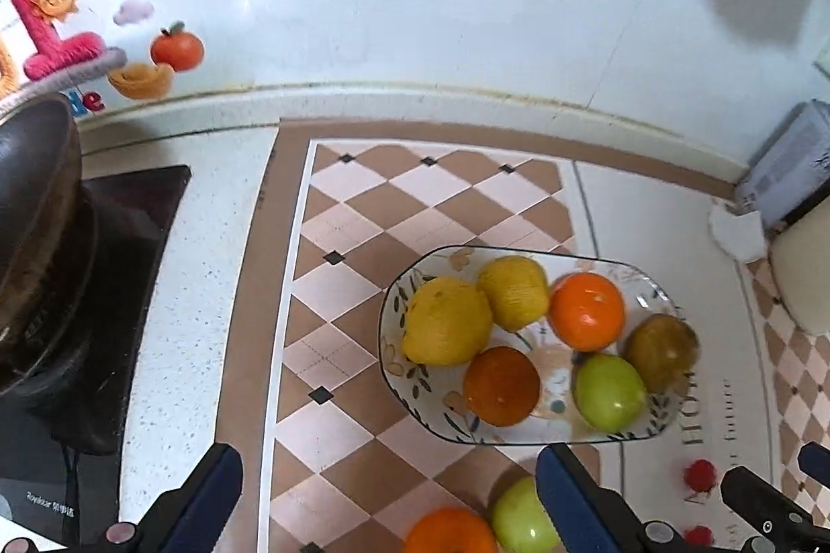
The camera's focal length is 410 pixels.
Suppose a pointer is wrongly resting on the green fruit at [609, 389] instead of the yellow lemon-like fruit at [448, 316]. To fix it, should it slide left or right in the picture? left
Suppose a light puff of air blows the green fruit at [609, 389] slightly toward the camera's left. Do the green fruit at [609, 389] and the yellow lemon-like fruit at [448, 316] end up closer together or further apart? closer together
